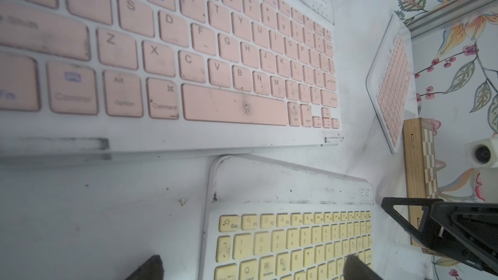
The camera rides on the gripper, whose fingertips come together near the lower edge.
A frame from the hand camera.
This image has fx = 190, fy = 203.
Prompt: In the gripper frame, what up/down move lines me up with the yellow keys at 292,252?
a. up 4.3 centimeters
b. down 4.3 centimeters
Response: b. down 4.3 centimeters

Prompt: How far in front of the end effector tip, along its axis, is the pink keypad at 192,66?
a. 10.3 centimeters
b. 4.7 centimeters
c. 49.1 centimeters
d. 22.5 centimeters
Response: b. 4.7 centimeters

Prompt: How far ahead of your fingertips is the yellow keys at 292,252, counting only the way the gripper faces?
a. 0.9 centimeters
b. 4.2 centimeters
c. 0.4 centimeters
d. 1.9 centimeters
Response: b. 4.2 centimeters

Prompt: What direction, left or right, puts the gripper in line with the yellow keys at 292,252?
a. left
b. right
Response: b. right

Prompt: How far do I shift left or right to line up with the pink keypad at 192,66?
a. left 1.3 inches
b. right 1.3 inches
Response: a. left 1.3 inches

